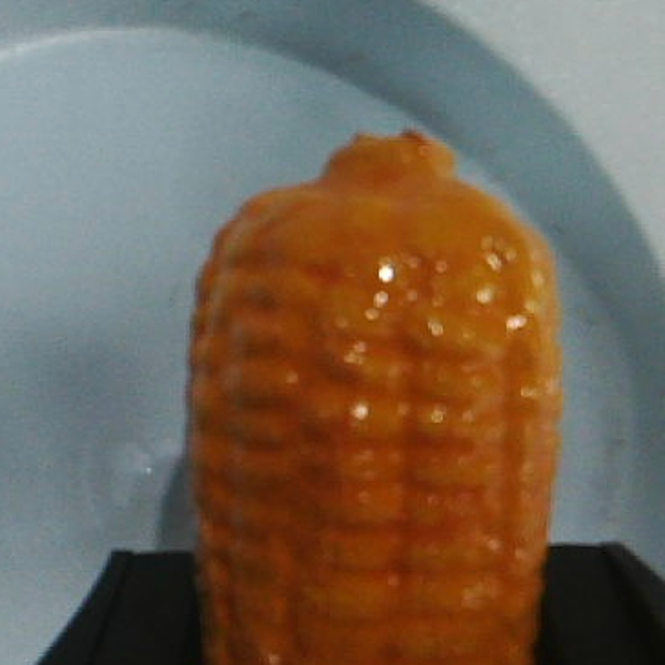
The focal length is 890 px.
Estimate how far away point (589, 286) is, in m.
0.162
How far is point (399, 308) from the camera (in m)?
0.086
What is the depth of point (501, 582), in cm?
9.1
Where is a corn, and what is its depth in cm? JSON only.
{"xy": [378, 359], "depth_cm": 8.5}
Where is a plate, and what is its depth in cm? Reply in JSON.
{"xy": [20, 144], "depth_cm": 16.0}
